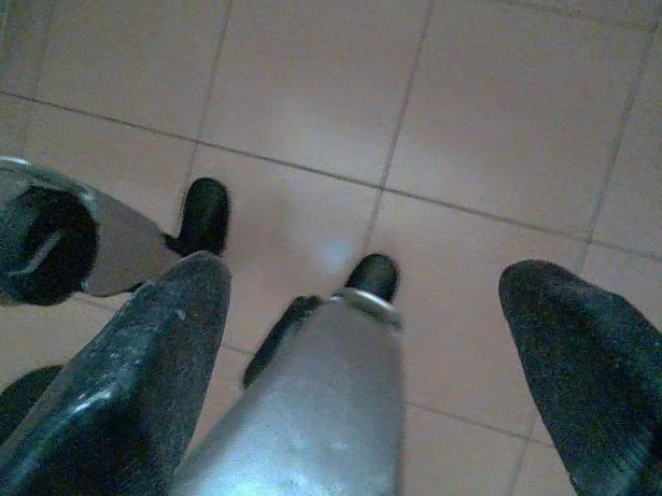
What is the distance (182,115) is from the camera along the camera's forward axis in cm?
66.2

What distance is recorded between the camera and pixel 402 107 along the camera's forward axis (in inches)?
25.12

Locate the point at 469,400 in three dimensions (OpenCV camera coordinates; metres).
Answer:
(0.208, 0.228, 0.653)

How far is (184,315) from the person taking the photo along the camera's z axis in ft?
0.241

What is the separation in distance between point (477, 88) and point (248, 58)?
0.341 meters

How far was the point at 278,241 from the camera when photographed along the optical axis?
0.662m

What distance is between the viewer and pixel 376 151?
2.116 feet

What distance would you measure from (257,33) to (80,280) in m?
0.478

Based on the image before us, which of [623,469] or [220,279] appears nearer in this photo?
[623,469]

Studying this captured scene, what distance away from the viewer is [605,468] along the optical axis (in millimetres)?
68

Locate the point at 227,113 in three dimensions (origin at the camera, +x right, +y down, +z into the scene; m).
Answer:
(-0.157, -0.204, 0.658)

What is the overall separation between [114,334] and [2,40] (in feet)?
2.809

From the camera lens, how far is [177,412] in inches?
2.80

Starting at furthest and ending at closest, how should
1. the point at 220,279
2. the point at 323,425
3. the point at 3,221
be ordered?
1. the point at 3,221
2. the point at 323,425
3. the point at 220,279

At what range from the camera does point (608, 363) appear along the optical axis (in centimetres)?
6.5

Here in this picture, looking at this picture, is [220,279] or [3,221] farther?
[3,221]

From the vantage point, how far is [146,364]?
0.061 meters

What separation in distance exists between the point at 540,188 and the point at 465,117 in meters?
0.150

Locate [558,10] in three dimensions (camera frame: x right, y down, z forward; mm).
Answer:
(320, -336, 613)

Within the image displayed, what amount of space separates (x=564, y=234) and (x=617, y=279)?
0.099m

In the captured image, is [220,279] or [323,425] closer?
[220,279]

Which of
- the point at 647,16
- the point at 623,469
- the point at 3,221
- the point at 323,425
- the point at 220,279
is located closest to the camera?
the point at 623,469

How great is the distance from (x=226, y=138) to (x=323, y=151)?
0.149 metres
